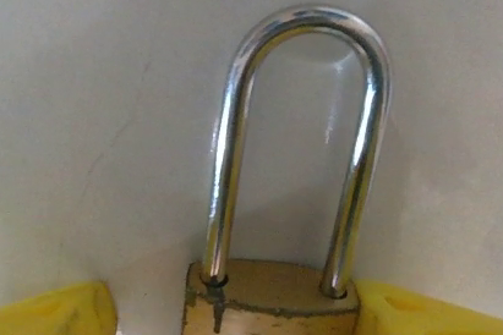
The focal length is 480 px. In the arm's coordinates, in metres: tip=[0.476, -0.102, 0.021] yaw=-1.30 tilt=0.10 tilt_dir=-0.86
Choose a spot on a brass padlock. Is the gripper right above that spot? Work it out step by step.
Brass padlock: at (268, 325)
Where the gripper would land: (219, 305)
Error right in the image: about 0.007 m
Error up in the image: about 0.010 m, after correcting for the viewing angle (in raw pixels, the point is below the landing spot)
Image right, in the arm's axes = (cos(yaw), sin(yaw)) = (cos(-1.30), sin(-1.30)) = (0.267, -0.964)
Image up, in the arm's axes = (-sin(yaw), cos(yaw)) = (0.964, 0.267)
Move = error right * image right + error up * image up = 0.007 * (0.267, -0.964) + 0.010 * (0.964, 0.267) = (0.012, -0.004) m
Goal = tip + move = (0.476, -0.102) + (0.012, -0.004) = (0.488, -0.106) m
Distance to move = sqrt(0.012^2 + (-0.004)^2) = 0.013 m
Lined up (within 0.02 m)? 0.013 < 0.02, so yes
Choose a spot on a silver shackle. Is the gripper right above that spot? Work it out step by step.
Silver shackle: at (299, 20)
Where the gripper would land: (219, 305)
Error right in the image: about 0.012 m
Error up in the image: about 0.056 m
Image right, in the arm's axes = (cos(yaw), sin(yaw)) = (cos(-1.30), sin(-1.30)) = (0.267, -0.964)
Image up, in the arm's axes = (-sin(yaw), cos(yaw)) = (0.964, 0.267)
Move = error right * image right + error up * image up = 0.012 * (0.267, -0.964) + 0.056 * (0.964, 0.267) = (0.057, 0.003) m
Goal = tip + move = (0.476, -0.102) + (0.057, 0.003) = (0.533, -0.099) m
Distance to move = sqrt(0.057^2 + 0.003^2) = 0.057 m
Lined up (within 0.02 m)? 0.057 >= 0.02, so no
